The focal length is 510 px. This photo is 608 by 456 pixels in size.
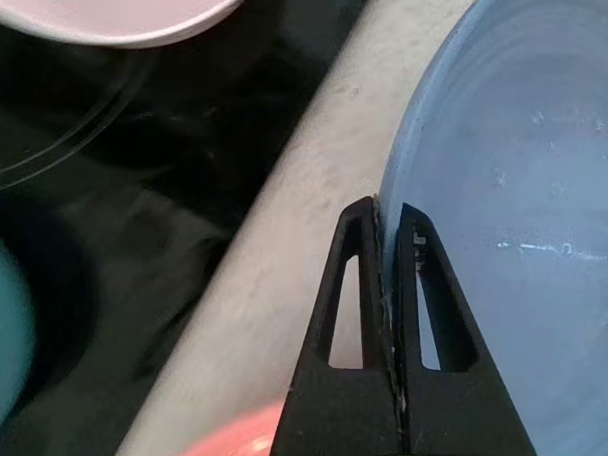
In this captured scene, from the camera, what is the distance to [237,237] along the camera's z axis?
0.697 ft

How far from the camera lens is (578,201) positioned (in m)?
0.195

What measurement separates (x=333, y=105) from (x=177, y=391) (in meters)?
0.137

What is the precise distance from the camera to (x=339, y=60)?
0.217 m

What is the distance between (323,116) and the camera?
0.710 feet

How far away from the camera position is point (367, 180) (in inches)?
8.65

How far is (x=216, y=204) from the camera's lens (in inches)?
8.34

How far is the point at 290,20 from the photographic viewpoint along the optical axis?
8.42 inches

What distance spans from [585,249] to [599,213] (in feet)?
0.051

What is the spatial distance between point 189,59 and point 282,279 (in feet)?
0.321

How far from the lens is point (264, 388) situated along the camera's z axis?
0.215 m

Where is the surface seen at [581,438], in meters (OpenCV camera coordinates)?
(0.112, 0.085, 0.195)

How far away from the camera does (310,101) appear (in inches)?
8.51

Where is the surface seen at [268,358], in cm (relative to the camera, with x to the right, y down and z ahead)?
(-1.5, 5.5, 21.4)

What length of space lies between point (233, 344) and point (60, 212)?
87 mm

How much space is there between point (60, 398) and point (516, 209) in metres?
0.195

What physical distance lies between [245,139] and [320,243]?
54 millimetres

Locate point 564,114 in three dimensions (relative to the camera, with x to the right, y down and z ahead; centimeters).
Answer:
(9.7, -4.2, 18.3)
